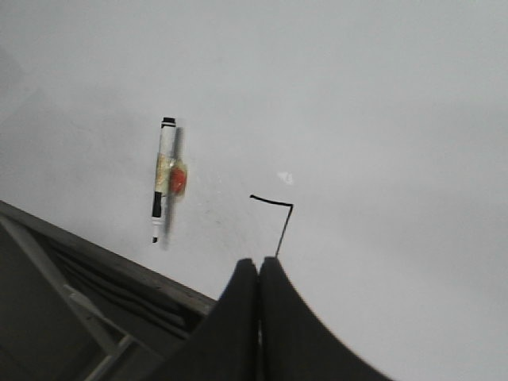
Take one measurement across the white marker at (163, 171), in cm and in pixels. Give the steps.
True size ≈ 13.8 cm
Endpoints: (155, 241), (170, 118)
Size in the image = √((170 - 155)² + (241 - 118)²) = 124 px
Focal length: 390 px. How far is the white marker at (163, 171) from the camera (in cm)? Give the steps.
Distance from the camera = focal length × true size / size in the image = 390 × 13.8 / 124 = 43.4 cm
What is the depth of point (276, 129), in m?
0.367
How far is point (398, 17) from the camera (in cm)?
30.1
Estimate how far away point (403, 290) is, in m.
0.301
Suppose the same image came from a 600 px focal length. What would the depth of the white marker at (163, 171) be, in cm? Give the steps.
Distance from the camera = focal length × true size / size in the image = 600 × 13.8 / 124 = 66.8 cm
